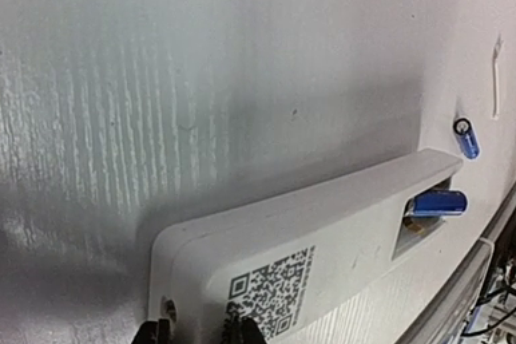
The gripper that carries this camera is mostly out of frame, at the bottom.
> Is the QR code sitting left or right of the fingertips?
right
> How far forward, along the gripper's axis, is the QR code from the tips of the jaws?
8 mm
